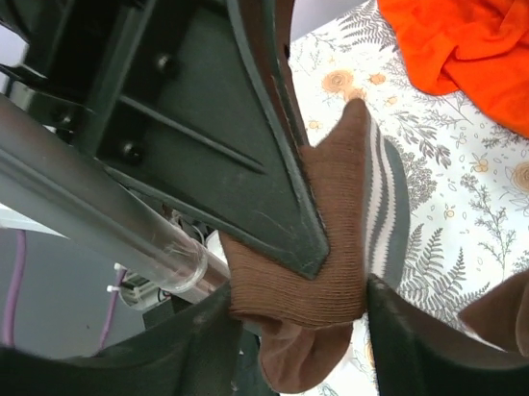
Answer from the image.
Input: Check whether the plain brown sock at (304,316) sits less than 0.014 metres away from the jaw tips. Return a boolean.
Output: False
